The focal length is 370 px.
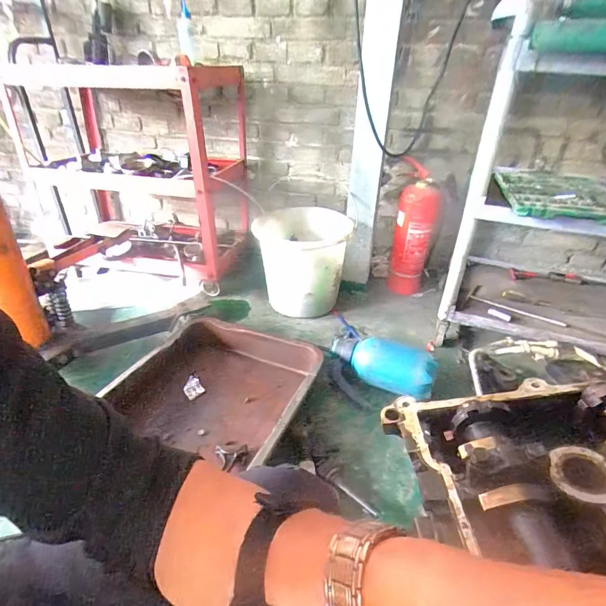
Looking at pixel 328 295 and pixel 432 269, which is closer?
pixel 328 295

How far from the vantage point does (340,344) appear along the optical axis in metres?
1.038

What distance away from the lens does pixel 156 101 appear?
50.31 inches

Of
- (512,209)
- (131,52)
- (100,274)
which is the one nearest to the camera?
(512,209)

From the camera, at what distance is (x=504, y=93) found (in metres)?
0.867

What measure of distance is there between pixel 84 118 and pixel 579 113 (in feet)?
5.648

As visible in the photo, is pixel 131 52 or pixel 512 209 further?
pixel 131 52

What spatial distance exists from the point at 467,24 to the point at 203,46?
2.720ft

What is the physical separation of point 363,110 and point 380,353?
787 millimetres

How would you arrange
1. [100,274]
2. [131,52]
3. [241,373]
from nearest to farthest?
[241,373]
[131,52]
[100,274]

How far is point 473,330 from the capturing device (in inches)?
47.63

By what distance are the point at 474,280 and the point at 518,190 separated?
0.369 m

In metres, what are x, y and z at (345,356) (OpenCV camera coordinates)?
(0.119, 0.150, 1.040)

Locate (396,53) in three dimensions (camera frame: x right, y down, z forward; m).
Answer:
(0.312, -0.836, 1.257)

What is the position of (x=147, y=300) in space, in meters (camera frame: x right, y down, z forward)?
(-0.602, -0.009, 1.449)

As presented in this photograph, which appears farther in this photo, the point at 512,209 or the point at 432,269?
the point at 432,269

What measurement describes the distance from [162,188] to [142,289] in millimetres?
415

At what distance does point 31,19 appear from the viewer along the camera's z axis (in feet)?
3.738

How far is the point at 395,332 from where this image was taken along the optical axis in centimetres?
125.2

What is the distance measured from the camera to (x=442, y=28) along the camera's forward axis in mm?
1178

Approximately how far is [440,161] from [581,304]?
0.674m

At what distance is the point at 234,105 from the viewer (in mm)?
1329

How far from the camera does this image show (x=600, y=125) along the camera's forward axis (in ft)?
3.924
